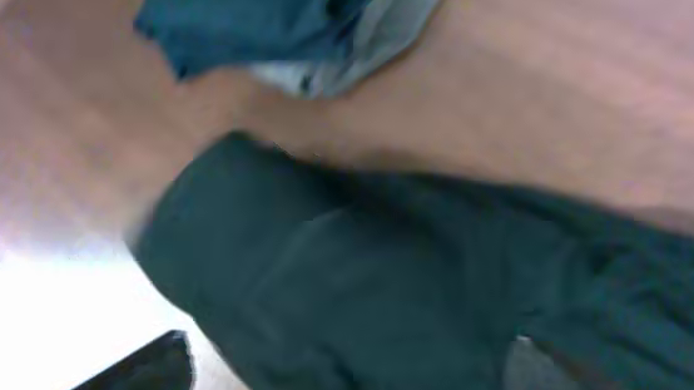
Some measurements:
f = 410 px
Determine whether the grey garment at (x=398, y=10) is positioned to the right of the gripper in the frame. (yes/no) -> Yes
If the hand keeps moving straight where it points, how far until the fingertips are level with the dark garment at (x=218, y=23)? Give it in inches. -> 14.4 inches
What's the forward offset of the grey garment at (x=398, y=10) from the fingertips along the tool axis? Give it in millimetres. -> 363 millimetres
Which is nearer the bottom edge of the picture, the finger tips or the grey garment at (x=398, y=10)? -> The finger tips
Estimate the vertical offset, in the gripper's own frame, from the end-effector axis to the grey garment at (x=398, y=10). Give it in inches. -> 3.1 inches up
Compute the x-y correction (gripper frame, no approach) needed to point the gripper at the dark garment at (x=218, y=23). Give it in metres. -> 0.133 metres to the left, 0.068 metres up
